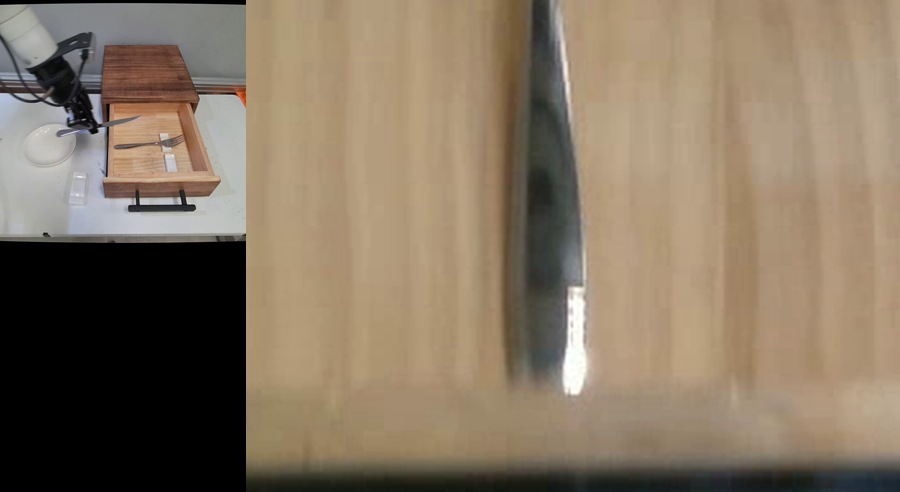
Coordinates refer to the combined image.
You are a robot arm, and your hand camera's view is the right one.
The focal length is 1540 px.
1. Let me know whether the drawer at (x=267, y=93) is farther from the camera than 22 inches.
no
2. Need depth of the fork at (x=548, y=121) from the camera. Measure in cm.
40.4 centimetres
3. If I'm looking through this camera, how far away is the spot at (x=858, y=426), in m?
0.298 metres
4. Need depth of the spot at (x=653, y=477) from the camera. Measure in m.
0.315 metres
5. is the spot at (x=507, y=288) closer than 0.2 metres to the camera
no
